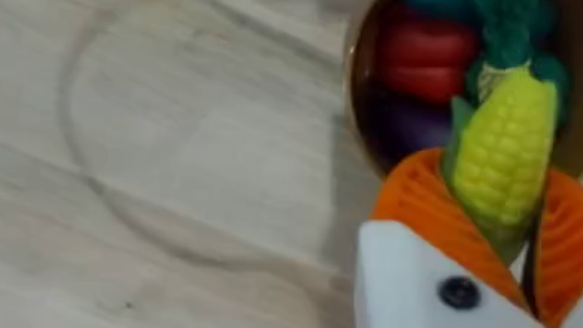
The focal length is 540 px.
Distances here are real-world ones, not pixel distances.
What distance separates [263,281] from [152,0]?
0.651 ft

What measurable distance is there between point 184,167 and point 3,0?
0.509ft

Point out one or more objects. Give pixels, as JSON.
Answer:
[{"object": "corn", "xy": [504, 145]}]

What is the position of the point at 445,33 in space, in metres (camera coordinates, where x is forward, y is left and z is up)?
(0.264, -0.076, 0.065)

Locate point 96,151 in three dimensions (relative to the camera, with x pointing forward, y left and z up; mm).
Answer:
(371, 127, 8)

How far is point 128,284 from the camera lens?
1.240 feet

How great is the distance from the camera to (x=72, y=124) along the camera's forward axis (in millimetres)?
371

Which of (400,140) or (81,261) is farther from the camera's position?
(81,261)

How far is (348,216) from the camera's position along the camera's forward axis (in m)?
0.369

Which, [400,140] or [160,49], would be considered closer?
[400,140]

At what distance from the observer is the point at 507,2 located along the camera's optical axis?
21.9 cm

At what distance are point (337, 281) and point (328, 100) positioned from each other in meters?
0.124

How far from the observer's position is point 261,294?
1.231 ft

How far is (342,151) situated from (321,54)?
66 mm

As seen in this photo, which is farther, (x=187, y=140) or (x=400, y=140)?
(x=187, y=140)

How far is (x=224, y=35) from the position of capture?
36.4 cm

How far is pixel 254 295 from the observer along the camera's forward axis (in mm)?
376

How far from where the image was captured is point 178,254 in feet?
1.231
